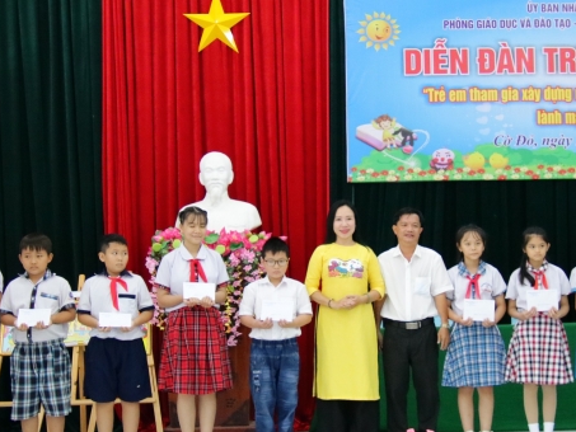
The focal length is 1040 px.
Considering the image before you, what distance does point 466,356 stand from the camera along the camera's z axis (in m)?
5.58

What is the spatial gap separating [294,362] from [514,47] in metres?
2.77

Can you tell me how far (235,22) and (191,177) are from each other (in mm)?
1073

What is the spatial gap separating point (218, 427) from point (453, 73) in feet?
9.04

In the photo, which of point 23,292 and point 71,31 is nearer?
point 23,292

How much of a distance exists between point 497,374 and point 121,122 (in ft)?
9.89

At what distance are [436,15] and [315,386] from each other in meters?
2.73

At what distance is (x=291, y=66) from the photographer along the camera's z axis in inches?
273

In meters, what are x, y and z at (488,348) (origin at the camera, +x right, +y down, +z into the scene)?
(1.09, 0.72, 5.57)

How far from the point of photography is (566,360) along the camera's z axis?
5.58 meters

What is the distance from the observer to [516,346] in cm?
566

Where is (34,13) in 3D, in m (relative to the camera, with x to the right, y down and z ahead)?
(-1.68, -1.35, 7.05)

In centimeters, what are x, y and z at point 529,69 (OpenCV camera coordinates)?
(161, -98, 685)

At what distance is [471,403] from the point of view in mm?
5652

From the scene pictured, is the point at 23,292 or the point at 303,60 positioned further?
the point at 303,60

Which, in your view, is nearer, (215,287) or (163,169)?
(215,287)

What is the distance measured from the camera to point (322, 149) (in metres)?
6.91

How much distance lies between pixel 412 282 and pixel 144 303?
4.75ft

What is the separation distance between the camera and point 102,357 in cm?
550

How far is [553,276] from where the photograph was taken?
5.69 meters

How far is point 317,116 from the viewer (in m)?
6.93
